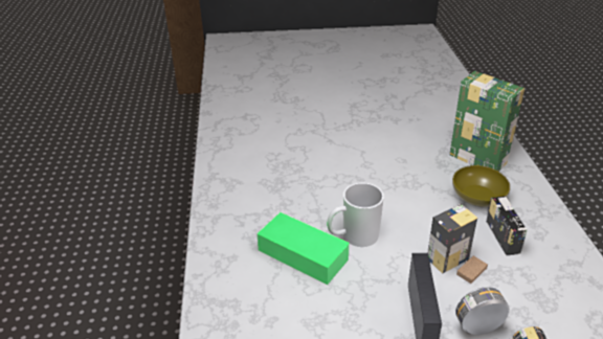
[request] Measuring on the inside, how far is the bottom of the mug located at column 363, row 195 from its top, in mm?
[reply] 100
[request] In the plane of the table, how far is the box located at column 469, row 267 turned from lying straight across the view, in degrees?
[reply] 43
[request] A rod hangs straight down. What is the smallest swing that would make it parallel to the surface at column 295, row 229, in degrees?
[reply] 90
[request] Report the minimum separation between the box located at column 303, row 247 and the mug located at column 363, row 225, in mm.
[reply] 11
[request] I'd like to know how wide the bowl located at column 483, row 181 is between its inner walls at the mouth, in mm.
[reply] 118
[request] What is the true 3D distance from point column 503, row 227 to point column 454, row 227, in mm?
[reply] 151
